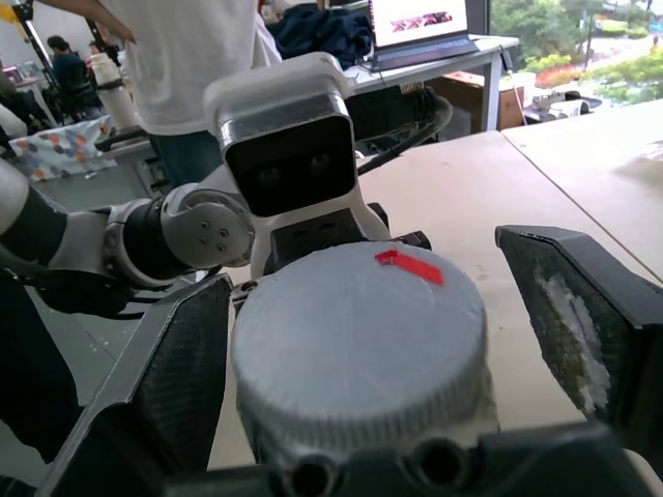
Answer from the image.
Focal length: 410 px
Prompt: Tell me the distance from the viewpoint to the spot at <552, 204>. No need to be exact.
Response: Roughly 0.43 m

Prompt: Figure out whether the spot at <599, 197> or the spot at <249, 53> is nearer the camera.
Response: The spot at <599, 197>

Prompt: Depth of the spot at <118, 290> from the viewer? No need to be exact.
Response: Roughly 0.27 m

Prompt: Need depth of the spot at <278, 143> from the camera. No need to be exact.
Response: Roughly 0.12 m

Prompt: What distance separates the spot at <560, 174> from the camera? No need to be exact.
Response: Roughly 0.48 m

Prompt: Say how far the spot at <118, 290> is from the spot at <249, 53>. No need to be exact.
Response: Roughly 0.84 m

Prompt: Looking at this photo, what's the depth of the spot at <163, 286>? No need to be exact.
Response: Roughly 0.30 m

